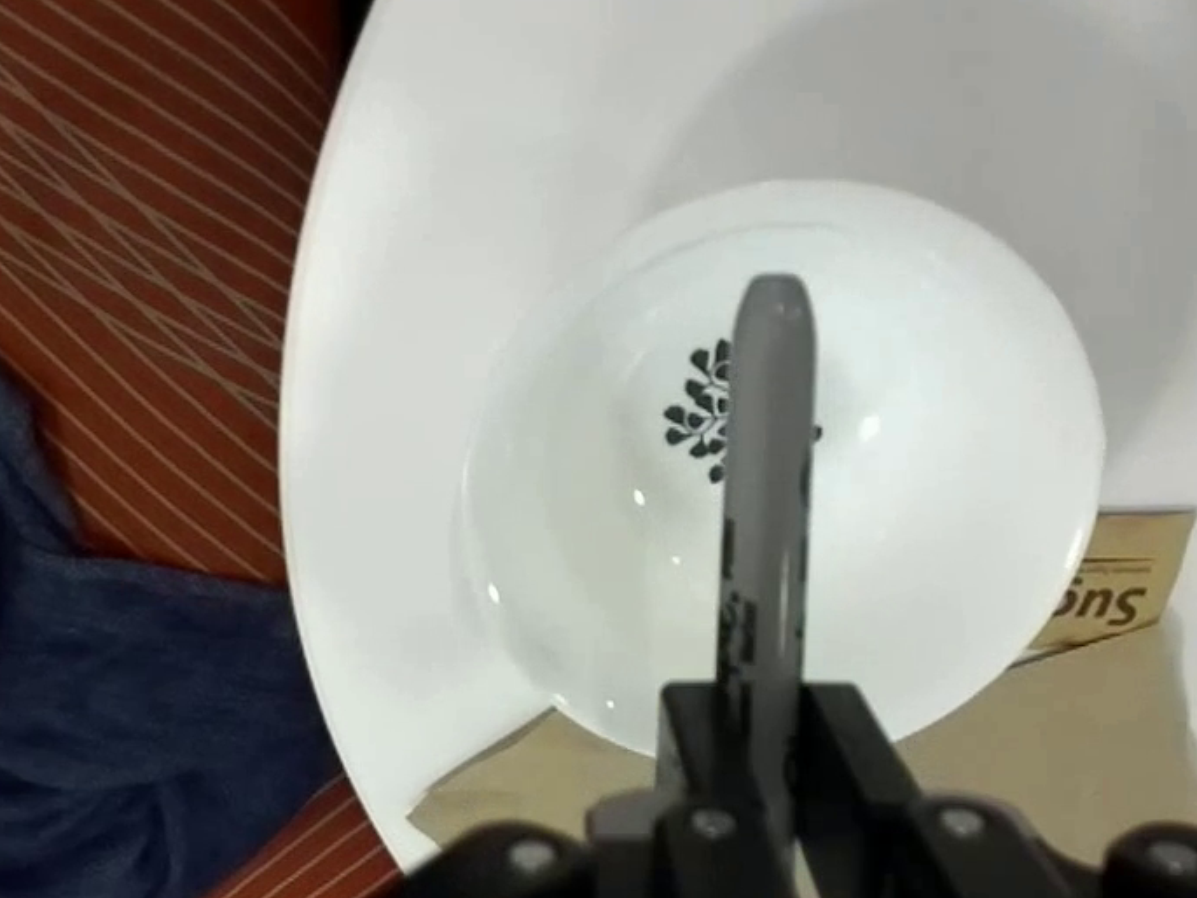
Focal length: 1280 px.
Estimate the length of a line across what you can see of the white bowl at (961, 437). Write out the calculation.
Physical size ~ 14.4 cm
Opposite edges: (464, 484), (1102, 440)
Size in pixels = sqrt((1102 - 464)**2 + (484 - 440)**2) = 640 px
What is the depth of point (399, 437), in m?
0.361
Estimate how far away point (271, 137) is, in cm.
59.7
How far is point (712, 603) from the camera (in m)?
0.366
